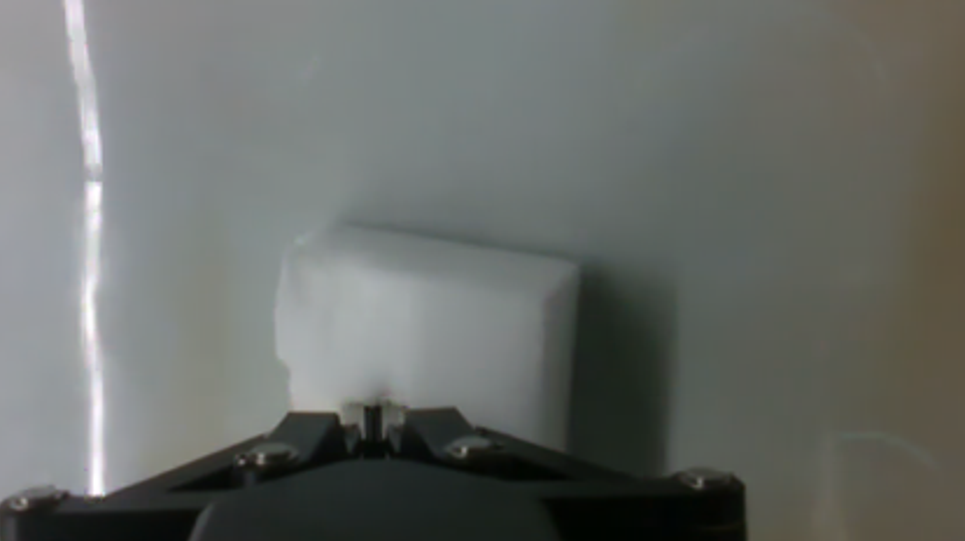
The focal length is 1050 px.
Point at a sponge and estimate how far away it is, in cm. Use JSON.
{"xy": [420, 320], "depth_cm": 23.6}
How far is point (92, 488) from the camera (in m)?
0.31
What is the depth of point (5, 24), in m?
0.30
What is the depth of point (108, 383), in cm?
30.4
